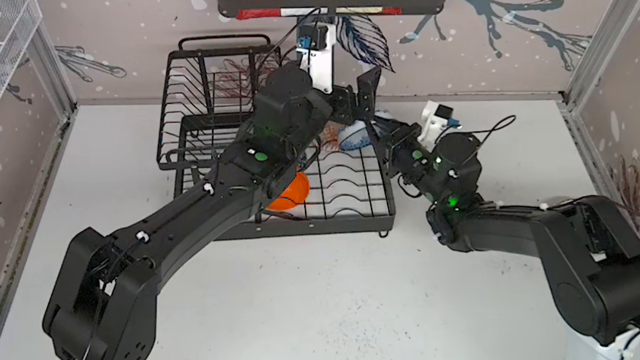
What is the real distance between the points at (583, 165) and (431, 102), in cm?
45.2
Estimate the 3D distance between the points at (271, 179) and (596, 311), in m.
0.364
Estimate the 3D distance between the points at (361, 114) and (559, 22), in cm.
64.5
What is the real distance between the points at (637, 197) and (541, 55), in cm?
36.6
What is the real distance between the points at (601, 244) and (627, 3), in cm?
70.4
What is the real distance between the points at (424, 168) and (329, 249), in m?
0.261
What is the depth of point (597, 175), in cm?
115.0
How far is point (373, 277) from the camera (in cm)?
95.5
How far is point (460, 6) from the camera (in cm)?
112.2
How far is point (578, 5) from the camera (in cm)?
110.5
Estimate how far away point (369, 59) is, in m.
1.231
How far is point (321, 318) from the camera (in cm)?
91.0
